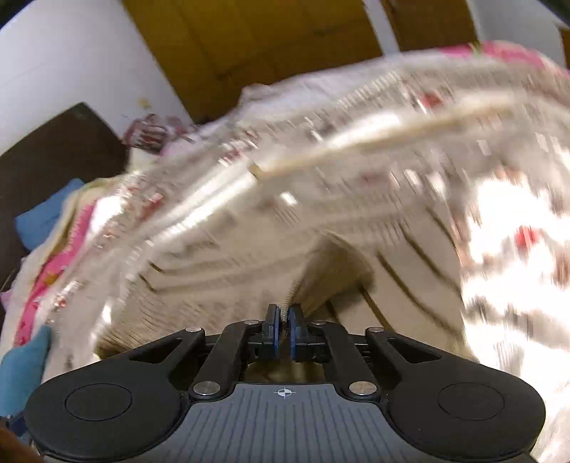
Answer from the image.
Subtracting the depth of pixel (459, 302) from that of the striped garment at (231, 277) gives 114mm.
Subtracting the depth of pixel (402, 381) from that of pixel (301, 236) gives 213mm.
Subtracting the depth of pixel (153, 170) from that of pixel (388, 46) gives 875mm.
Subtracting the depth of pixel (58, 235) from that of pixel (107, 60) gives 635mm.
The distance of pixel (459, 302) from the striped garment at (231, 277) is about 209mm.
Taking depth into account, pixel (107, 60) and pixel (388, 46) are 2221mm apart.
